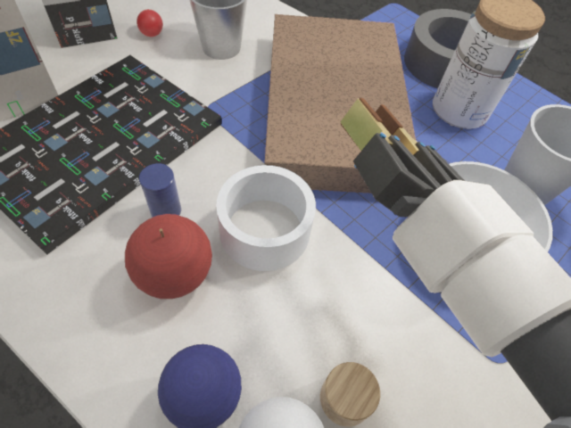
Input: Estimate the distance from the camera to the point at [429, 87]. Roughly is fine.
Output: 24 in.
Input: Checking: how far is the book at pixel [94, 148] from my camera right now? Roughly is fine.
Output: 19 in.
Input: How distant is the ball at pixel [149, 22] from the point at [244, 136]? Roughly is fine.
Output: 9 in.
